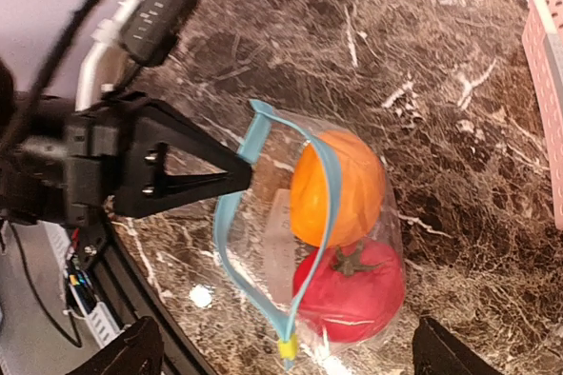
What's the z-distance of the bag located at (309,240) from the camera? I need it in m. 0.21 m.
Determine the displacement, expressed in the gripper frame, that brings the fingertips to the orange food located at (364,180). I need it in m. Right: 0.05 m, up: 0.00 m, forward: 0.11 m.
Side offset from my fingertips to the red food located at (355,294)? I need it in m. Right: 0.04 m.
Would the gripper have to move left or right to meet the bag located at (309,240)? Right.
